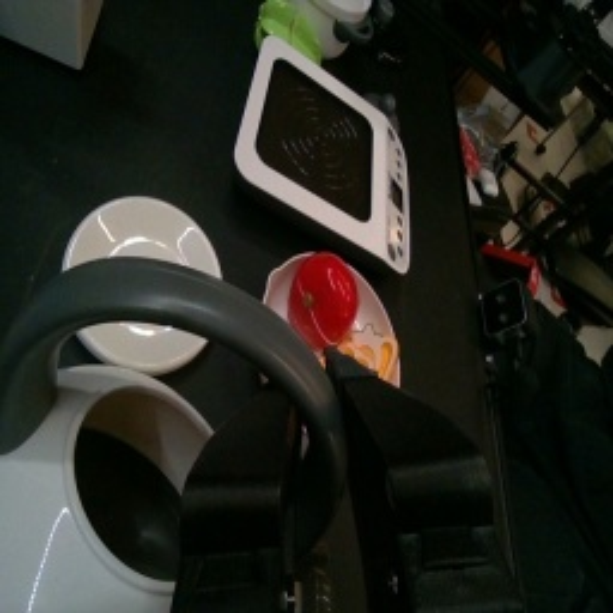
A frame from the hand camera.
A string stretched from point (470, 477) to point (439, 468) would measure 0.6 cm.
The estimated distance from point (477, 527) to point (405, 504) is 1.4 cm.
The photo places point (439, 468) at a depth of 7.2 cm.
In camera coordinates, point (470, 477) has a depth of 7.2 cm.
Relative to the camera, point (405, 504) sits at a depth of 7.1 cm.
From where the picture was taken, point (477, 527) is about 7.1 cm away.
